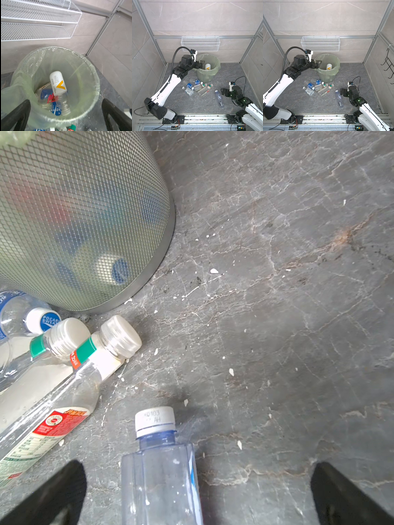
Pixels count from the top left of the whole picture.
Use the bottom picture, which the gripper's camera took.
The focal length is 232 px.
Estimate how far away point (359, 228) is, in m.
0.205
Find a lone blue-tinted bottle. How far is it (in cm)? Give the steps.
Position in the image: (159, 482)
Edges: (120, 477), (197, 475)
Size in the image = √((197 − 120)² + (477 − 475)²) = 77 px
Physical size ≈ 5.4 cm
Depth = focal length × physical size / size in the image = 232 × 5.4 / 77 = 16.3 cm
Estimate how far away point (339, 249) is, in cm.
20.6
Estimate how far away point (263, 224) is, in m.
0.245
